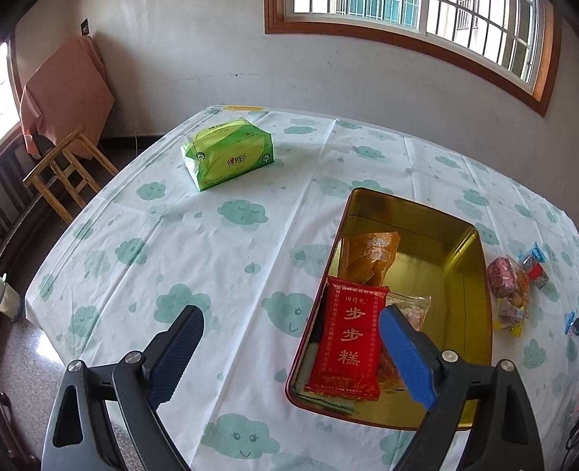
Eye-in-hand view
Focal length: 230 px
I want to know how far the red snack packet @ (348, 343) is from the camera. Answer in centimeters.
Estimated at 16.9 centimeters.
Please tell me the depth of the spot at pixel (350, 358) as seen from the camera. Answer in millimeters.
Around 161 millimeters.
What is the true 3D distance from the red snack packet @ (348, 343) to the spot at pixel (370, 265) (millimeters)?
Somewhere around 82 millimeters.
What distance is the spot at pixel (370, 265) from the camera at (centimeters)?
Roughly 21.9 centimeters.
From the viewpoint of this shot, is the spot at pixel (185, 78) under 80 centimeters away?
no
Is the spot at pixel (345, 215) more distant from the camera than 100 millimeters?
yes
